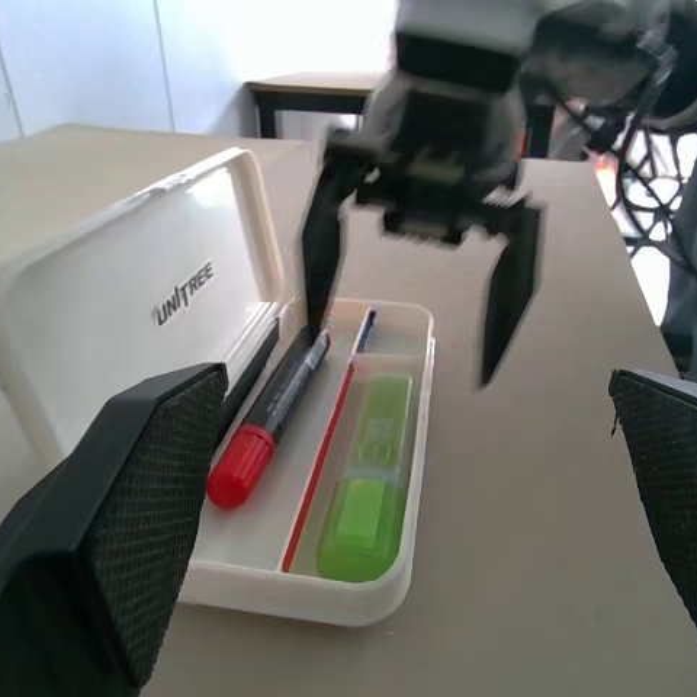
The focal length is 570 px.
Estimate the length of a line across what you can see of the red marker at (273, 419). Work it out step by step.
Actual size ≈ 1.8 cm
Endpoints: (253, 407), (285, 426)
Apparent size = √((285 − 253)² + (426 − 407)²) = 37 px
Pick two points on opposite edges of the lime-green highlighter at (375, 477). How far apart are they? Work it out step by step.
Actual size ≈ 2.7 cm
Endpoints: (342, 472), (405, 483)
Apparent size = √((405 − 342)² + (483 − 472)²) = 64 px
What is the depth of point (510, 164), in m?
0.220
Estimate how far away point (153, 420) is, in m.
0.073
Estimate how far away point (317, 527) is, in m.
0.227
